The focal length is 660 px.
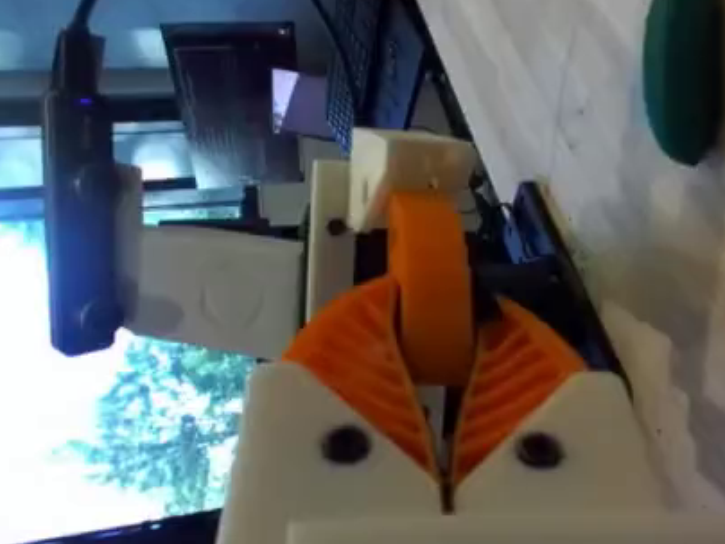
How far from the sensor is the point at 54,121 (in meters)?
0.298

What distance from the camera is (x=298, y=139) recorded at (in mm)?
2136

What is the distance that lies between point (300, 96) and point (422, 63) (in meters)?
1.017

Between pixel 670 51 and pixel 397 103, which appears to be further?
pixel 397 103

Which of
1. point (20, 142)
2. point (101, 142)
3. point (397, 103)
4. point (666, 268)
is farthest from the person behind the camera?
point (20, 142)

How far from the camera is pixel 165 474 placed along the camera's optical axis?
10.809 feet

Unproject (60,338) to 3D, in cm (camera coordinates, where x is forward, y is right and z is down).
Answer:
(31.9, -13.8, 3.1)

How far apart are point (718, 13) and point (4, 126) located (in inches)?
125.50

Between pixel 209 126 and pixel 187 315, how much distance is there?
1.848 metres

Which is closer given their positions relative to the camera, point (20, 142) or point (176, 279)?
point (176, 279)

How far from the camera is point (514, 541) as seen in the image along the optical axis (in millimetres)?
104

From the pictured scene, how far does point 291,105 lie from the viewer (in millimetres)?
1859

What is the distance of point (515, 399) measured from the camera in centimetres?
15.3

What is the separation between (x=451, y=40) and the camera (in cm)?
70.0

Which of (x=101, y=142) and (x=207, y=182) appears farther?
(x=207, y=182)

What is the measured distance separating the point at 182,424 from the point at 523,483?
3465 millimetres

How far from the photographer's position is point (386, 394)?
15.8 centimetres

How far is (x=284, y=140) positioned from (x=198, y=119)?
0.866ft

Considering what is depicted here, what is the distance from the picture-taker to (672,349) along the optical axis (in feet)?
1.126

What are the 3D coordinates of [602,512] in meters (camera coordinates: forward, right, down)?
(0.113, 0.042, 0.043)

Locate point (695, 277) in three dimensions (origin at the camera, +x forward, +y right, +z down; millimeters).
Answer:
(318, 169, 3)

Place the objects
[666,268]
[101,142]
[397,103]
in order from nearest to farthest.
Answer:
[101,142], [666,268], [397,103]

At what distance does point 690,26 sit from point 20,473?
3.541m
